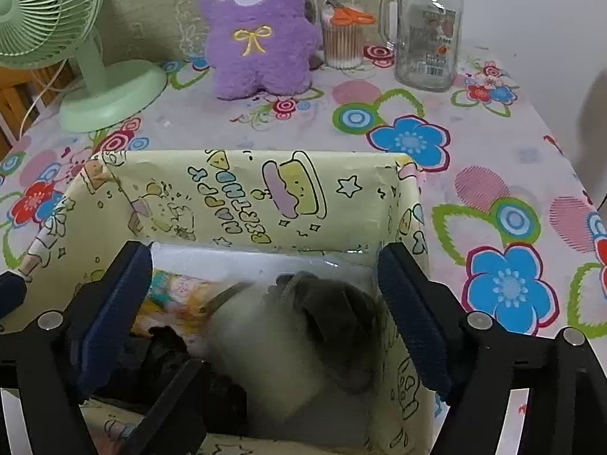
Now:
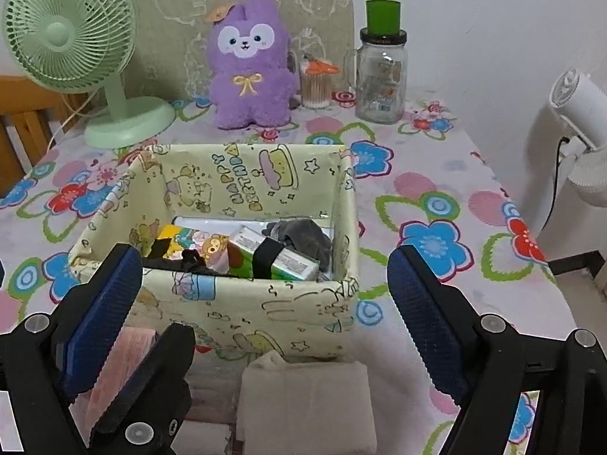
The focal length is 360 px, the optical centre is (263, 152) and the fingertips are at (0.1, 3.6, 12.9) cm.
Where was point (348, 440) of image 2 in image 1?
out of view
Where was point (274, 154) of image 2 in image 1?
[286, 168]
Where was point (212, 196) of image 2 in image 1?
[195, 222]
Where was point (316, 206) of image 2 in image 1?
[352, 239]
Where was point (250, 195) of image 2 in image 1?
[252, 224]
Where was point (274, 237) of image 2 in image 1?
[286, 307]
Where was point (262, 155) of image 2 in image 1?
[268, 169]
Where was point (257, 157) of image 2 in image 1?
[259, 172]
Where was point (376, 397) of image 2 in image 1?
out of view
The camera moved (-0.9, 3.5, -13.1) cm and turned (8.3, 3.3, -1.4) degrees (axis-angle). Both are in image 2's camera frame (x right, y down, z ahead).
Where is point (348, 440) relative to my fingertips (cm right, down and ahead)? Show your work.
Match in image 1: out of view, so can't triangulate
Depth ≈ 16.7 cm
Right of the camera ≈ 5.3 cm
Down from the camera ≈ 18.1 cm
From the fingertips = (right, down, depth) - fingertips = (5.3, 18.1, 16.7) - (0.1, 3.6, 12.9) = (5.2, 14.5, 3.8) cm
Between the fingers? no
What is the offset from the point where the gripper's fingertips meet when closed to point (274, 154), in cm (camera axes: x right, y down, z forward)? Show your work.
Match in image 1: (286, 168)
Lens distortion: small
With the camera's turn undone = (286, 168) rotated by (-8.3, -3.3, 1.4) degrees = (264, 221)
Disparity in y = 221 - 154 = 67 px
Pixels from centre = 221 - 152 = 69 px
Depth = (focal length × move down - pixels from centre × move ahead) / disparity = (360 × 3.5 - 69 × (-13.1)) / 67 = (1260 - (-903.9)) / 67 = 2163.9 / 67 = 32.3 cm
Right of the camera = (x - centre x) × depth / focal length = (274 - 263) × 32.3 / 360 = 1.0 cm
Down from the camera = (y - centre y) × depth / focal length = (154 - 152) × 32.3 / 360 = 0.2 cm
From the fingertips = (right, down, depth) - fingertips = (1.0, 0.2, 32.3) - (0.1, 3.6, 12.9) = (0.9, -3.4, 19.4) cm
Between the fingers? no
